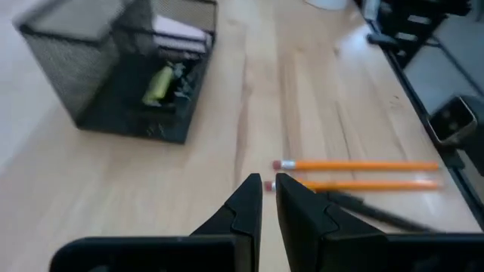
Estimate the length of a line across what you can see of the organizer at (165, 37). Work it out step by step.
Real size ~ 14.9 cm
Edge pixels: (44, 71), (205, 71)
Size in the image = 205 - 44 = 161 px
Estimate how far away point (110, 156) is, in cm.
22.0
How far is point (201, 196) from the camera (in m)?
0.209
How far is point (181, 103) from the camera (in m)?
0.257
